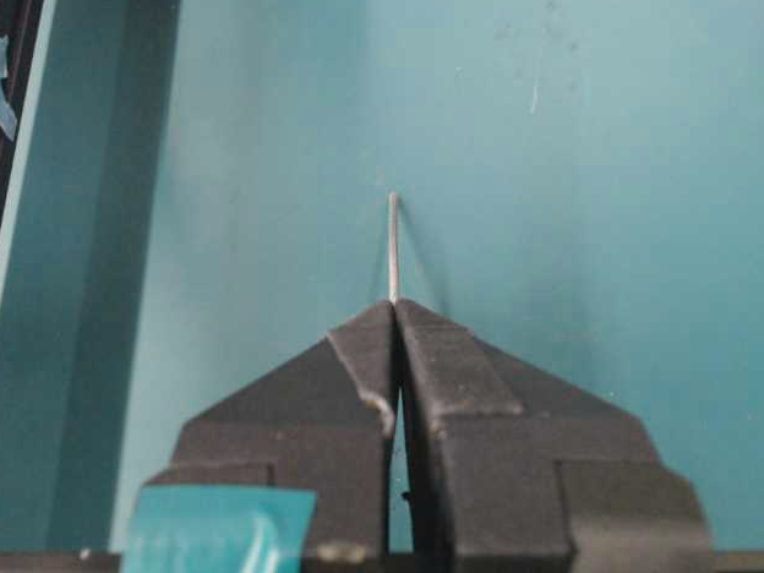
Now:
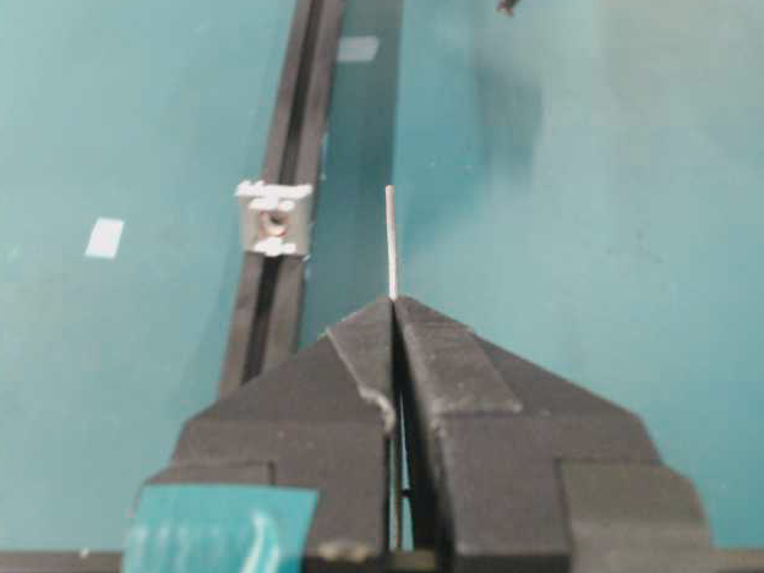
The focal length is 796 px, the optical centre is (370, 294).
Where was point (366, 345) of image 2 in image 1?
moved
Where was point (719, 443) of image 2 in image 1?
[616, 326]
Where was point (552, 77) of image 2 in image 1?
out of view
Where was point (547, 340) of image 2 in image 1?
[390, 183]
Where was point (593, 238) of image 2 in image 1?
[476, 10]
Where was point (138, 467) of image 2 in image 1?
out of view
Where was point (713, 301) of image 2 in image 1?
[641, 103]
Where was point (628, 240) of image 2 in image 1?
[529, 10]
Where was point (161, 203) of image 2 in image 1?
out of view
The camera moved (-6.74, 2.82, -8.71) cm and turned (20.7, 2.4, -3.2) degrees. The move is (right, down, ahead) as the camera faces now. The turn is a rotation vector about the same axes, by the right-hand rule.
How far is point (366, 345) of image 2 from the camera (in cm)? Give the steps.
Same point in image 1: it moved, so can't triangulate
Depth ≈ 11.4 cm
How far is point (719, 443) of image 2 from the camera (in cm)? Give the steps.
Same point in image 1: (616, 326)
Lens distortion: small
Corrected for the turn = (616, 326) rotated by (-20.7, -2.4, 3.2) degrees = (589, 644)
Parallax in y = 644 - 443 = 201 px
Pixels from centre = 644 - 294 = 350 px
Depth = (focal length * move down - pixels from centre * move ahead) / parallax = (796 * 2.82 - 350 * (-8.71)) / 201 = (2244.72 - (-3048.5)) / 201 = 5293.22 / 201 = 26.3 cm
